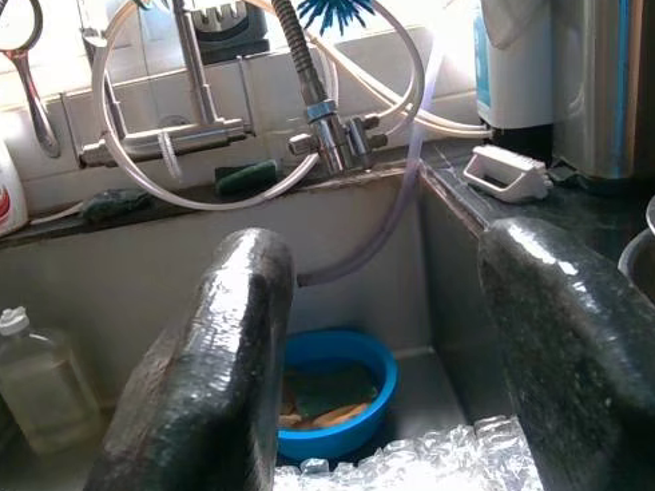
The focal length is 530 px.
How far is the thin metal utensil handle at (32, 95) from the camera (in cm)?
53.9
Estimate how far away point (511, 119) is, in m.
0.432
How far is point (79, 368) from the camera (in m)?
0.570
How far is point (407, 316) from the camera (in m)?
0.575
